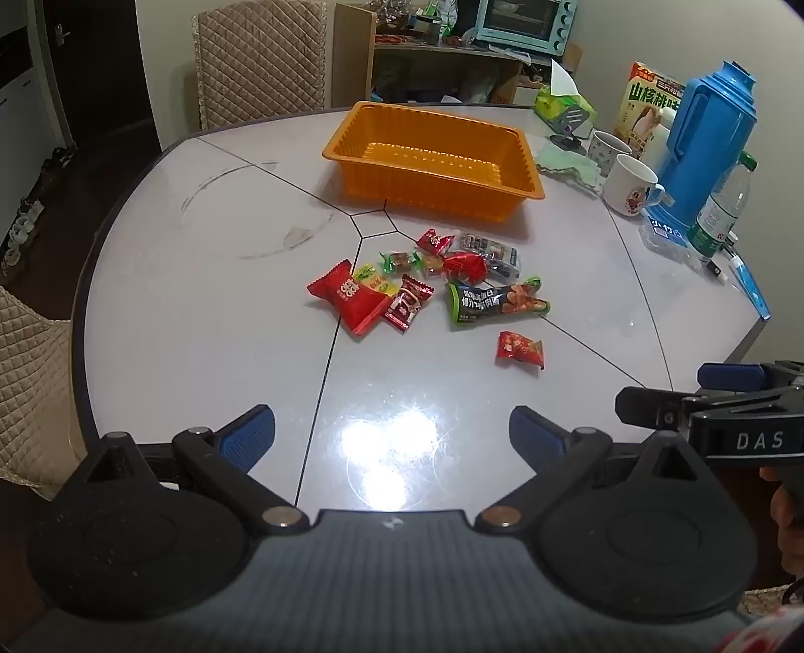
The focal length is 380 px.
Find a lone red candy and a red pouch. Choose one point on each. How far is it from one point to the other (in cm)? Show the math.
Lone red candy: pixel (520, 349), depth ≈ 33.3 cm
Red pouch: pixel (465, 266), depth ≈ 35.9 cm
Gap in the image plane ≈ 9.2 cm
Depth gap = 35.9 − 33.3 = 2.6 cm
Total distance = √(gap in the image plane² + depth gap²) = √(9.2² + 2.6²) = 9.6 cm
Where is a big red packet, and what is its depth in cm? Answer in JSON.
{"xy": [352, 296], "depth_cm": 34.1}
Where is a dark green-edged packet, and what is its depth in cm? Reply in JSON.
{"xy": [495, 301], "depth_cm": 35.9}
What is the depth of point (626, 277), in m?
0.447
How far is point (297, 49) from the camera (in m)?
0.961
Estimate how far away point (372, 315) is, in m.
0.346
